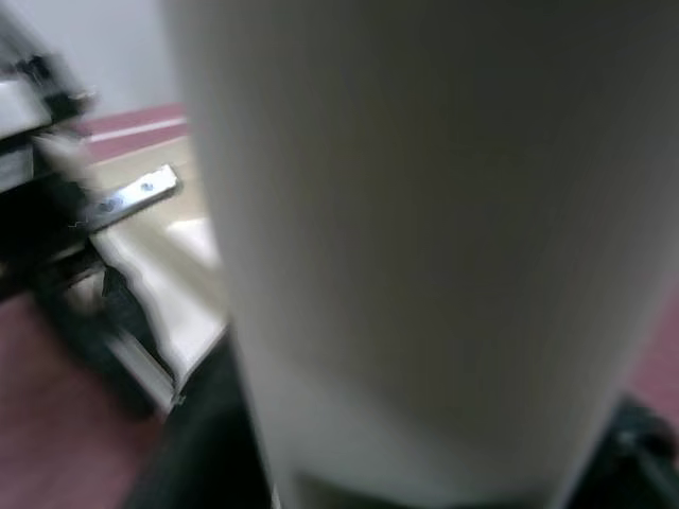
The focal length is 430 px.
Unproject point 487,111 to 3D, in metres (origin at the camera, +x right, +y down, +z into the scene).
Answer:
(0.015, -0.014, 0.044)

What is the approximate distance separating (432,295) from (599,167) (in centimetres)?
2.3

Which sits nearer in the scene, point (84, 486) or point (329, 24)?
point (329, 24)

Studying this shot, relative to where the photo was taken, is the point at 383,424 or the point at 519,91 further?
the point at 383,424

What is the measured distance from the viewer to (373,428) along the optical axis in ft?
0.218

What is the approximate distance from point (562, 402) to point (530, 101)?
0.042 meters

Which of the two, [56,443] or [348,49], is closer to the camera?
[348,49]

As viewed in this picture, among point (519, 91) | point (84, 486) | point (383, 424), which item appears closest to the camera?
point (519, 91)

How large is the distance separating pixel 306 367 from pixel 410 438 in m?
0.020

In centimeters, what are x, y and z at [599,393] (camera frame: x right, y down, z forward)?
(3.7, 2.1, 6.1)

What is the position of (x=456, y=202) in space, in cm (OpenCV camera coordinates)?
(1.3, -0.5, 4.6)

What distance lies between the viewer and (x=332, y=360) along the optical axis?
0.198 ft

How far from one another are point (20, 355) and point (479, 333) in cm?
24.9

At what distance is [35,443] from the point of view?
7.29 inches

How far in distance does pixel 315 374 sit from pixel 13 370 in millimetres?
221

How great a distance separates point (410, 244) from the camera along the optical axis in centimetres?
4.9

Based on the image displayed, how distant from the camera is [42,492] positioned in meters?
0.169

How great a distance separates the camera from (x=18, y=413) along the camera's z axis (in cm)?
19.5

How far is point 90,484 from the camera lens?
0.562ft

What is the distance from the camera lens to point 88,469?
17.6 centimetres

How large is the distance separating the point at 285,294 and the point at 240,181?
0.016 m

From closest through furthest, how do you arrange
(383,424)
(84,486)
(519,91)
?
(519,91), (383,424), (84,486)

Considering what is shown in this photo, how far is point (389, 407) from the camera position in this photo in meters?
0.062
